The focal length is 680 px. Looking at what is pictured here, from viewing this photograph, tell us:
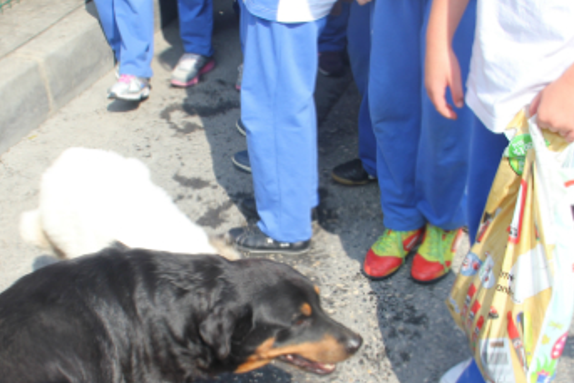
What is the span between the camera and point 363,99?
3.76m

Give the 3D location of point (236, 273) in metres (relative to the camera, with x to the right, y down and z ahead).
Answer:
(-0.17, 0.28, 2.28)

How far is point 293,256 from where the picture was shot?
10.9 feet

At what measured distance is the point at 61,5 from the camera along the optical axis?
498 centimetres

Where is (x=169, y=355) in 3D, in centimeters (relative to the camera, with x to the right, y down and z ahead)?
(-39, 54, 218)

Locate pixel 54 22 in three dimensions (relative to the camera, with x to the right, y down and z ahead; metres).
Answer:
(-1.63, -1.18, 4.72)

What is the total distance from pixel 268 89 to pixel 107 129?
5.60ft

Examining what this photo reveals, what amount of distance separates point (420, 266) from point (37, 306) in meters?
1.77

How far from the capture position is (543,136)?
169 centimetres

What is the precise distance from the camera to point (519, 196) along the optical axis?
172cm

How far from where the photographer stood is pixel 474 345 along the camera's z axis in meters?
1.95

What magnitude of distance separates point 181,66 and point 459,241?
95.8 inches

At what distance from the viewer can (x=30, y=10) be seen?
4889mm

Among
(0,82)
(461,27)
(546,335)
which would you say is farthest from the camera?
(0,82)

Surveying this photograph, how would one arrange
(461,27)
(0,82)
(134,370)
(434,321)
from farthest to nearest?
1. (0,82)
2. (434,321)
3. (461,27)
4. (134,370)

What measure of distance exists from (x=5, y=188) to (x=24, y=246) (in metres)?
0.61

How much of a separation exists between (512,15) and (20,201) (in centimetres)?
281

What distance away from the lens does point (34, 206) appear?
141 inches

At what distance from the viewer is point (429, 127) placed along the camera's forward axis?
109 inches

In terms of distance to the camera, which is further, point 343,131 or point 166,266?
point 343,131

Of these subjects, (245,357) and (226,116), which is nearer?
(245,357)

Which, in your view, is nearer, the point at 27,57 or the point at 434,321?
the point at 434,321

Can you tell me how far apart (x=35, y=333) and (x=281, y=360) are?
0.87m
